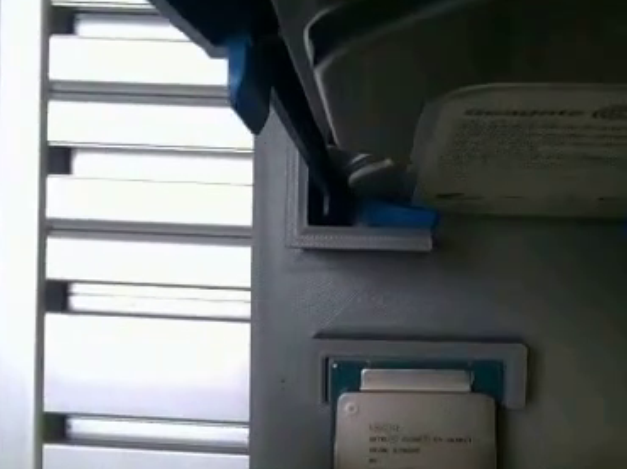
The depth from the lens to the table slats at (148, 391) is 19.3 centimeters.
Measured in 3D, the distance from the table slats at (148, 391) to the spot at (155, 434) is 1.3 centimeters.
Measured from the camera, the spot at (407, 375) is 16.7 centimeters away.
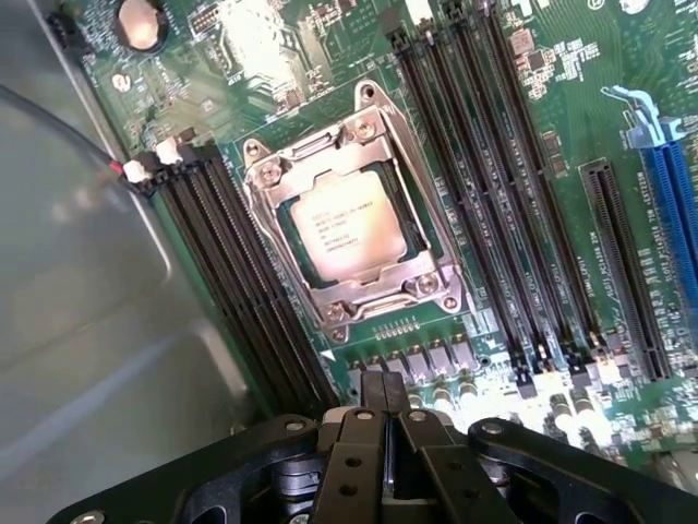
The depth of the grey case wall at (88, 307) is 16.9 centimeters.
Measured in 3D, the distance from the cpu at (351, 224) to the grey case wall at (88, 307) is 11.1 centimeters.
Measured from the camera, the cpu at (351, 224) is 18.3 centimeters away.
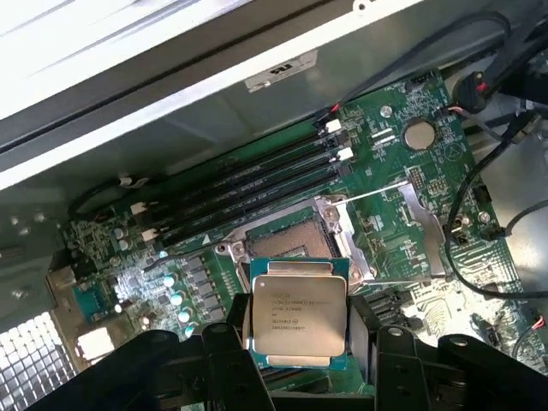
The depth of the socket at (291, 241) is 24.3 centimeters.
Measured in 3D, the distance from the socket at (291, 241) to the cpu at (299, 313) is 10.6 centimeters.
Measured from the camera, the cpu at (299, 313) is 13.9 centimeters away.
